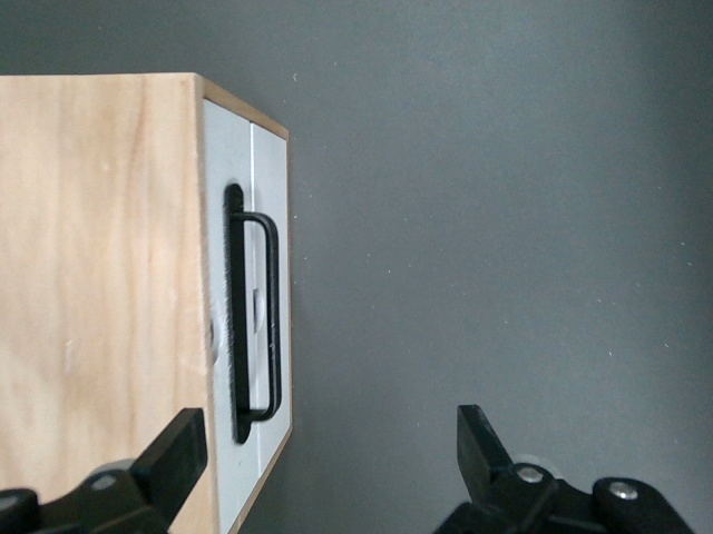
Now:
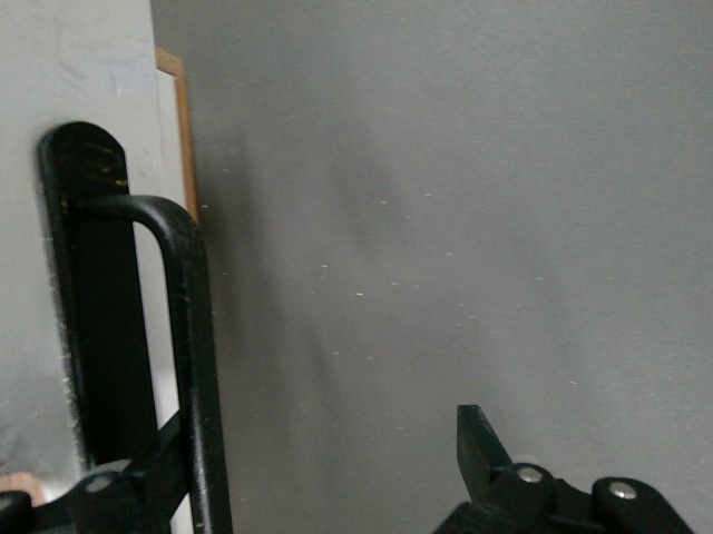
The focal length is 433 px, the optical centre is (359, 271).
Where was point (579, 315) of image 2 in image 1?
[508, 285]
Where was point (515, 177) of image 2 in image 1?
[476, 209]
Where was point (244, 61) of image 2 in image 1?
[325, 134]
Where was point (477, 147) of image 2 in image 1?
[457, 192]
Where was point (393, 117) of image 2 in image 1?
[412, 173]
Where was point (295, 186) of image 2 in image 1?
[352, 208]
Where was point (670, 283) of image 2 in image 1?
[553, 268]
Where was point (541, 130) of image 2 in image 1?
[491, 185]
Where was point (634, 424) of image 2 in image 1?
[536, 345]
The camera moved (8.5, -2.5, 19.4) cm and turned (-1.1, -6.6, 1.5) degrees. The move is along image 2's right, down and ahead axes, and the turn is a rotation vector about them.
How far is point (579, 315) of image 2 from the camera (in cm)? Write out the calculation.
Same point in image 1: (508, 285)
Lens distortion: small
With the camera's turn undone = (508, 285) rotated by (1.1, 6.6, -1.5) degrees = (567, 272)
Shift in y = 272 − 315 = -43 px
Pixels from centre = 272 − 271 = 1 px
Depth = (focal length × move down − pixels from centre × move ahead) / shift = (433 × (-2.5) − 1 × 19.4) / (-43) = (-1082.5 − 19.4) / (-43) = -1101.9 / (-43) = 25.6 cm
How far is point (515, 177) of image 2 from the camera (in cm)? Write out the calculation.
Same point in image 1: (476, 209)
Lens distortion: small
With the camera's turn undone = (476, 209) rotated by (1.1, 6.6, -1.5) degrees = (530, 194)
Shift in y = 194 − 177 = 17 px
Pixels from centre = 194 − 271 = -77 px
Depth = (focal length × move down − pixels from centre × move ahead) / shift = (433 × (-2.5) − (-77) × 19.4) / 17 = (-1082.5 − (-1493.8)) / 17 = 411.3 / 17 = 24.2 cm
